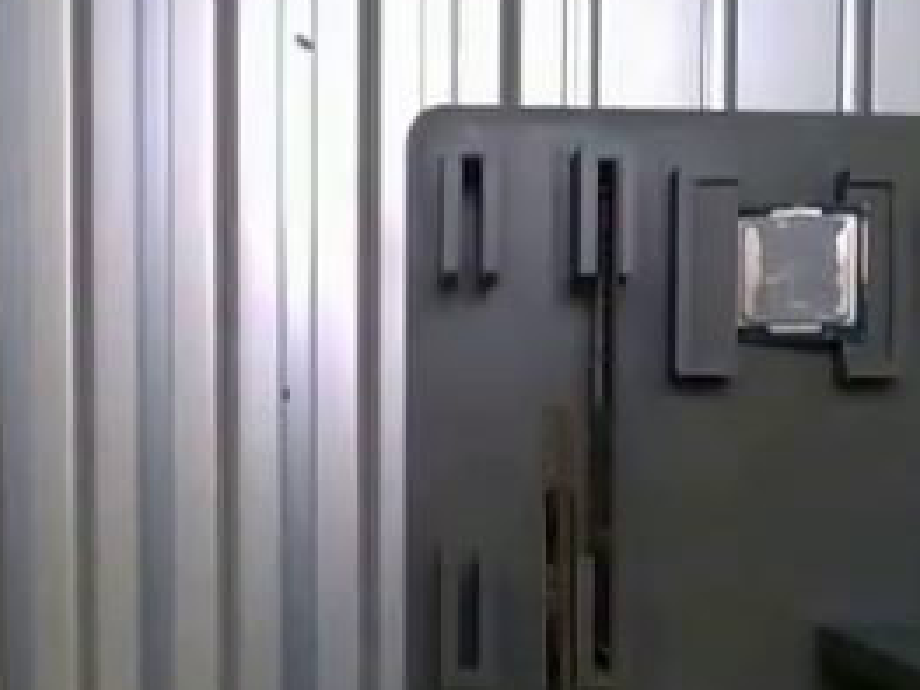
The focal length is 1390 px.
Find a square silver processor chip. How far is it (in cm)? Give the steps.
Position in the image: (795, 246)
Edges: (801, 208), (801, 337)
Span in the image = 337 - 208 = 129 px
Real span: about 3.5 cm
Distance = focal length * real span / span in the image = 1390 * 3.5 / 129 = 37.7 cm
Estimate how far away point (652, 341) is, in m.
0.383
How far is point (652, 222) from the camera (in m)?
0.380
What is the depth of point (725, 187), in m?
0.375
